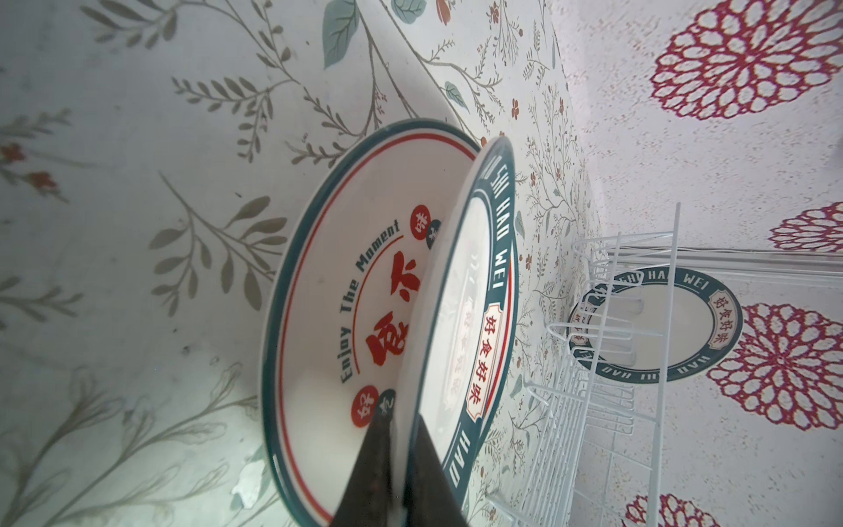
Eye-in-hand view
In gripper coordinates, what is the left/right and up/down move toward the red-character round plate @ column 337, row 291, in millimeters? 23 mm to the left, 23 mm up
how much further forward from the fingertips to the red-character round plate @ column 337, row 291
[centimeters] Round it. about 4 cm
